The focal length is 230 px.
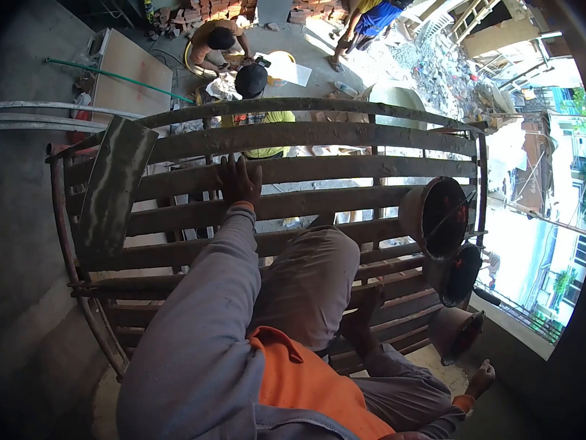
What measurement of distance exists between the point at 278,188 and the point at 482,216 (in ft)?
5.951

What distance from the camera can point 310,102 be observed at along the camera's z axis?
566mm

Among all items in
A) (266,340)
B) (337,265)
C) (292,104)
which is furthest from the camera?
(292,104)

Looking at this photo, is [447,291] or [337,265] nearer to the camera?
[337,265]

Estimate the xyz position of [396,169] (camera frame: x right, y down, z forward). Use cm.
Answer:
(32.4, -16.0, 64.2)

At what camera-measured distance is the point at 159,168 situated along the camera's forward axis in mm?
1657

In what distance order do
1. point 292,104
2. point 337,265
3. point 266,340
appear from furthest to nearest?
point 292,104, point 337,265, point 266,340

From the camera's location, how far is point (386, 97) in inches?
75.98

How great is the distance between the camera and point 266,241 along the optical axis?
60.1 centimetres

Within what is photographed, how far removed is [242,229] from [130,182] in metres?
0.373

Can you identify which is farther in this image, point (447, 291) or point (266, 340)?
point (447, 291)

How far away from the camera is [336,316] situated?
42.5cm

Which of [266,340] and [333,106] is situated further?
[333,106]

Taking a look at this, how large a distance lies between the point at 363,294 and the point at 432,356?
37.86 inches

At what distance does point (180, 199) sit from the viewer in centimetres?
177.9

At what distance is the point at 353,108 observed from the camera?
0.597 meters

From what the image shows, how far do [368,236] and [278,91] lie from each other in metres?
2.131

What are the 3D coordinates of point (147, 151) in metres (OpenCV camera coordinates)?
(-0.392, -0.186, 0.494)

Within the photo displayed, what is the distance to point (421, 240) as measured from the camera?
533 mm

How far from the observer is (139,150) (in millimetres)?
479

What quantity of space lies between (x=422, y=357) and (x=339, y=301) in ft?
3.853

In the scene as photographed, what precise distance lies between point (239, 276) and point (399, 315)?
0.746m

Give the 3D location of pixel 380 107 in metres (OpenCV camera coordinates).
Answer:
(0.272, -0.351, 0.603)
